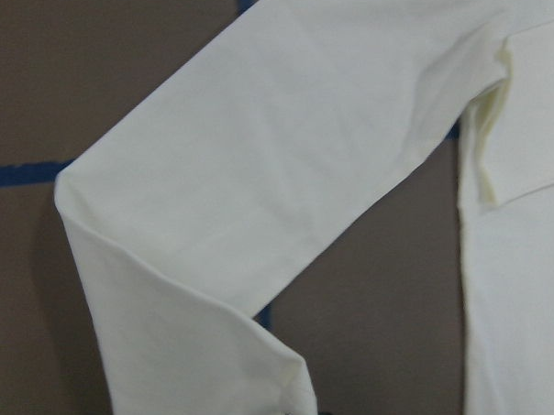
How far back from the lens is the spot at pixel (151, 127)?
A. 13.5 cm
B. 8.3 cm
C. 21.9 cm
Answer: C.
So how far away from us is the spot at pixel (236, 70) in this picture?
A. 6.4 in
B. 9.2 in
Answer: B.
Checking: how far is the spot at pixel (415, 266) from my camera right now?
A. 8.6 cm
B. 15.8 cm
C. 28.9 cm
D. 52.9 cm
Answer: C.
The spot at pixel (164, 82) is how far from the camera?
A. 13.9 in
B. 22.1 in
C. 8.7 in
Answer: C.
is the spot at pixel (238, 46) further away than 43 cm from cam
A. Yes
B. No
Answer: B.
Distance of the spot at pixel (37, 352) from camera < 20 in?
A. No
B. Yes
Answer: B.
